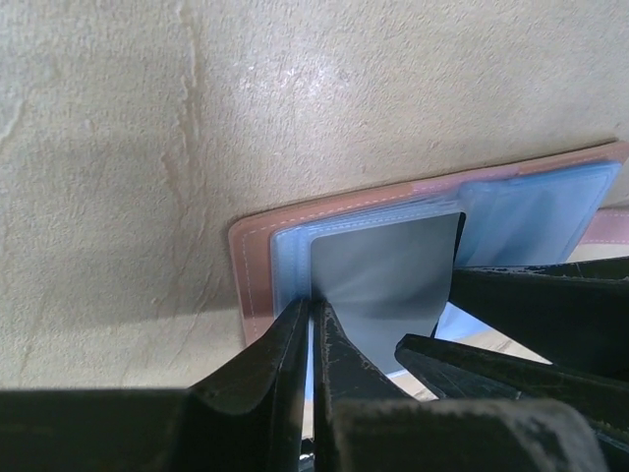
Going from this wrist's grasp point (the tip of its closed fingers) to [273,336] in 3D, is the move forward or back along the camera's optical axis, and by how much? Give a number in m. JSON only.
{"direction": "back", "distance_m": 0.043}

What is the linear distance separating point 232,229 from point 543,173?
0.373 ft

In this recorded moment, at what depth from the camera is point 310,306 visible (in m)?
0.141

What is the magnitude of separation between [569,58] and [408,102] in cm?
5.6

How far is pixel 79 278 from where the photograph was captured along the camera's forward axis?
0.374 ft

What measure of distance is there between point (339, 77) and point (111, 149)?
0.055 metres

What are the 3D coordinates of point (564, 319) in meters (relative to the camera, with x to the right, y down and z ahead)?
(0.090, 0.030, 0.146)

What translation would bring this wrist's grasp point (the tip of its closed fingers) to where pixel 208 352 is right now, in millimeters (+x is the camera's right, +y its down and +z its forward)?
(-37, 17, 7)

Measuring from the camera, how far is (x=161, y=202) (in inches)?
4.24

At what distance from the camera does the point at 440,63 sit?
0.110 m

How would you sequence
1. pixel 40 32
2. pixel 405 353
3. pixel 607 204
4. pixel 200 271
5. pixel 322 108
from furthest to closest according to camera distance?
pixel 607 204 → pixel 405 353 → pixel 200 271 → pixel 322 108 → pixel 40 32

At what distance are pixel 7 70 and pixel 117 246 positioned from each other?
47 mm

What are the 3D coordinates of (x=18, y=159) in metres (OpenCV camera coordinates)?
(-0.061, -0.016, 0.089)

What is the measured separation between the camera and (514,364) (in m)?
0.124

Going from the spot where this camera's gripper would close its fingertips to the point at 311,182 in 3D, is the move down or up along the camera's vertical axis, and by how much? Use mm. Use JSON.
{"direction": "up", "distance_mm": 41}

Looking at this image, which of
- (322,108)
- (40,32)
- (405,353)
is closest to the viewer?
(40,32)

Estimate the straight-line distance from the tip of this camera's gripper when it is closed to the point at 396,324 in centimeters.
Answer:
4.4

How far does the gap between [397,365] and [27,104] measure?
0.167 metres

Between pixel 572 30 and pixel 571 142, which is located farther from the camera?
pixel 571 142

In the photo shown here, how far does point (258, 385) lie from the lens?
7.7 cm

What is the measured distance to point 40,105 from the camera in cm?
8.4

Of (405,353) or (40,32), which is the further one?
(405,353)

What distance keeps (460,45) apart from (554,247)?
0.111m

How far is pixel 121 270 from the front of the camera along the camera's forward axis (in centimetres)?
11.7

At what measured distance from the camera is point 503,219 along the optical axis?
0.512 feet

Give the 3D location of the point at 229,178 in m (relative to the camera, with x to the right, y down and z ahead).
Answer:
(-0.022, -0.015, 0.110)
